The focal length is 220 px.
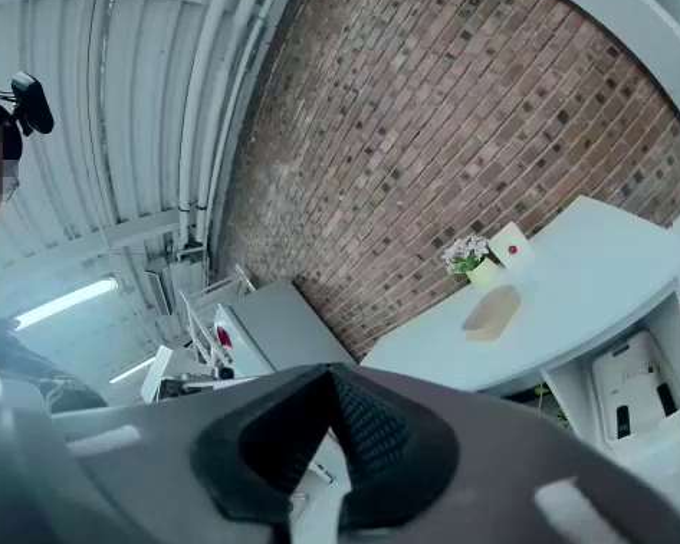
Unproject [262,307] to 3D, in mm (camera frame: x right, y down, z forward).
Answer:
(-472, 219, 1271)

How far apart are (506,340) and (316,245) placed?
1081 mm

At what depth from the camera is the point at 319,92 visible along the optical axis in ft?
2.895

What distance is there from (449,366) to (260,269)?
1.650 meters

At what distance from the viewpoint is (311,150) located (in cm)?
105.6

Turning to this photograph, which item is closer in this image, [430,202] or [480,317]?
[480,317]

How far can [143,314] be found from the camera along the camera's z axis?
260.7 centimetres

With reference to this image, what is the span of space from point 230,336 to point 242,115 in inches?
59.50

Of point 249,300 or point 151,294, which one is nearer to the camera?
point 249,300

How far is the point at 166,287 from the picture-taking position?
223.4 centimetres

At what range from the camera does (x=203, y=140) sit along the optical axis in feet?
3.969

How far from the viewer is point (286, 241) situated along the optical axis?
1.462m

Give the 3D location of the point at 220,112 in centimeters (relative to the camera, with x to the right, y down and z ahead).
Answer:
(-76.2, -101.9, 107.2)

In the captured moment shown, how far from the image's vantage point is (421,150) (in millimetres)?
761

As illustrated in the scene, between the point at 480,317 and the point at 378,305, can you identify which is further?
the point at 378,305

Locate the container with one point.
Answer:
[493, 314]

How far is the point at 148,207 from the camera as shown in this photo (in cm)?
155.7

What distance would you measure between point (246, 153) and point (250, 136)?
0.140m
